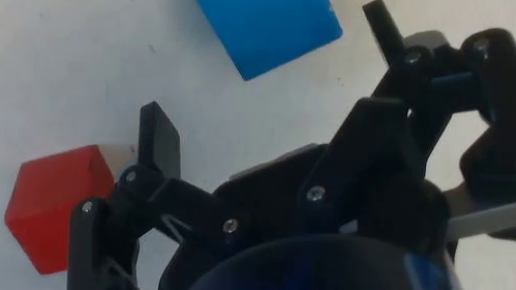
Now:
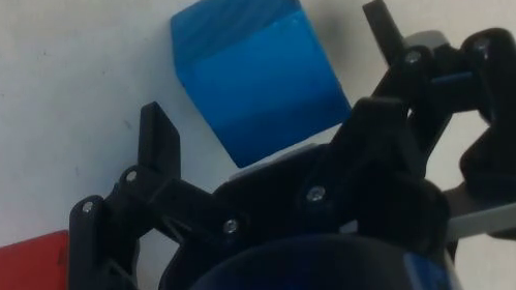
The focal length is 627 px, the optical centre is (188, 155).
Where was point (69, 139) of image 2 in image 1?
[101, 61]
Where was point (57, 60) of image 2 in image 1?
out of view
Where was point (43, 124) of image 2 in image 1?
[79, 46]
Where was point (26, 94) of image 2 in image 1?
[65, 18]
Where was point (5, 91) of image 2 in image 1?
[48, 15]
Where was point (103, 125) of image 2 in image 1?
[130, 49]
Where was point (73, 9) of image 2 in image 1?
out of view
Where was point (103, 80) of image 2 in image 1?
[132, 7]
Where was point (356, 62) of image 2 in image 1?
out of view
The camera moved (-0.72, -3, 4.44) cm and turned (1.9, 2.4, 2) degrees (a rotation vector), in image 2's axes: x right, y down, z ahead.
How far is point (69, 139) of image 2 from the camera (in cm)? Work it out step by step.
Match in image 1: (101, 61)
Lens distortion: small
With the camera's turn undone = (101, 61) rotated by (-1.9, -2.4, -2) degrees = (72, 85)
Parallax in y = 85 - 139 = -54 px
Pixels from centre = 85 - 155 = -70 px
Depth = (focal length × move down - pixels from centre × move ahead) / parallax = (627 × (-3) - (-70) × 4.44) / (-54) = (-1881 - (-310.8)) / (-54) = -1570.2 / (-54) = 29.1 cm
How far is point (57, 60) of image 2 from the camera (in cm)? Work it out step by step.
Match in image 1: out of view, so can't triangulate
Estimated depth ≈ 26.6 cm
